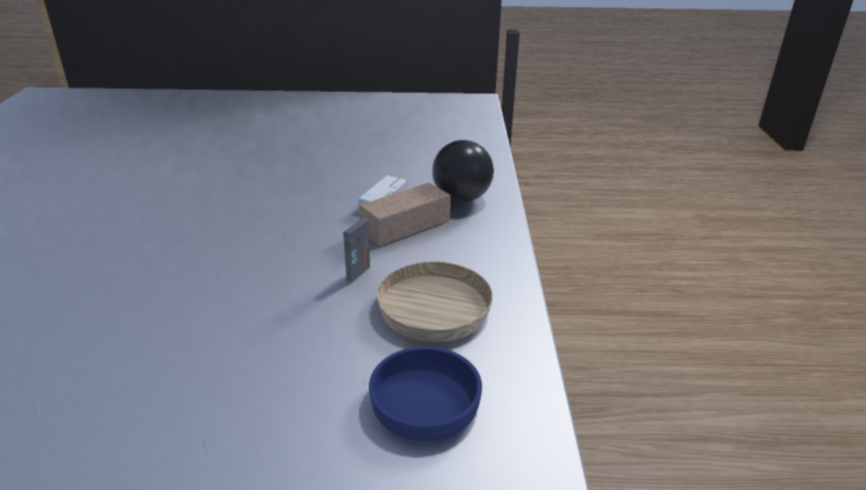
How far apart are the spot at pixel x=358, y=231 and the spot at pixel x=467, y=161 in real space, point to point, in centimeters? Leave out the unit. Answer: 16.5
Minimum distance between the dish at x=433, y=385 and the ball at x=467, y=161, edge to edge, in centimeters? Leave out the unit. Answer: 24.0
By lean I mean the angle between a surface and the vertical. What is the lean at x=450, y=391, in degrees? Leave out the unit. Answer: 90
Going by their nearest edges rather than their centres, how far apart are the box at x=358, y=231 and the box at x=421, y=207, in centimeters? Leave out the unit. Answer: 3.7
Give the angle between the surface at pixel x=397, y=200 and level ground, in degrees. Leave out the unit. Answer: 0
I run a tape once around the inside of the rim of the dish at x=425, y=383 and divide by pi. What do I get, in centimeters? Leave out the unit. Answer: 7.4
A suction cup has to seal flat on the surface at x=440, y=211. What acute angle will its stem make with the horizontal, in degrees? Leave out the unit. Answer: 0
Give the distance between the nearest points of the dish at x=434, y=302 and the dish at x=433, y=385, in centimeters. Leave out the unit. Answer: 2.1
